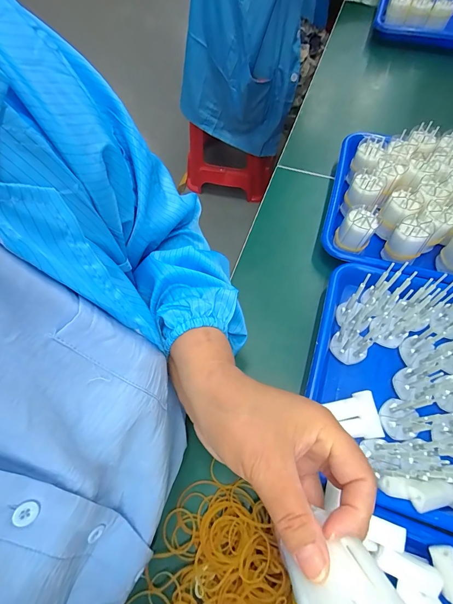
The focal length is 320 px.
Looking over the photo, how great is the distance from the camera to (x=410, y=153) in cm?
42.5

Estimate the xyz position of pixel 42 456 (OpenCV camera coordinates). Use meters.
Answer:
(-0.101, 0.085, 0.177)

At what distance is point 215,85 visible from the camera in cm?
109.7

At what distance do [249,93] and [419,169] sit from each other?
30.63 inches

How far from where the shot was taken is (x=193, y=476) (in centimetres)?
31.6

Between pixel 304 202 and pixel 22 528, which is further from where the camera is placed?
pixel 304 202

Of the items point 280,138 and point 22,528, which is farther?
point 280,138

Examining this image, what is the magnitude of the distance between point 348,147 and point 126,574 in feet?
1.94

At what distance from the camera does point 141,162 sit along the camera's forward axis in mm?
249

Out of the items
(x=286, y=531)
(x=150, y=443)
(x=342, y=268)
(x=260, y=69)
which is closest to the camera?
(x=286, y=531)

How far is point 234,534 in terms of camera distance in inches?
11.15

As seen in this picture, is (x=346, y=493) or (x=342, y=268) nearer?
(x=346, y=493)

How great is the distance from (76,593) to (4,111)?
0.32 meters

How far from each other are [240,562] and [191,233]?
290 millimetres

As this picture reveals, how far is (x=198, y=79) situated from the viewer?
3.695ft

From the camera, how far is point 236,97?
105.1cm

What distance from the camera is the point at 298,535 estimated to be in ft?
0.55

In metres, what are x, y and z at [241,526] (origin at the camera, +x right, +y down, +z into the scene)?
(0.013, 0.192, 0.275)

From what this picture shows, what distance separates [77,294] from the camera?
184 millimetres

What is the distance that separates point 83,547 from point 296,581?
0.14 meters

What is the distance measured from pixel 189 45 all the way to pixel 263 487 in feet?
4.26

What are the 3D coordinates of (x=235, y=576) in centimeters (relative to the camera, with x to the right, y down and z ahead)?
(0.7, 22.4, 26.1)

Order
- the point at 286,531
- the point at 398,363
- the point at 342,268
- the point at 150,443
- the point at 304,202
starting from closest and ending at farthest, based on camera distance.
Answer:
the point at 286,531 → the point at 150,443 → the point at 398,363 → the point at 342,268 → the point at 304,202
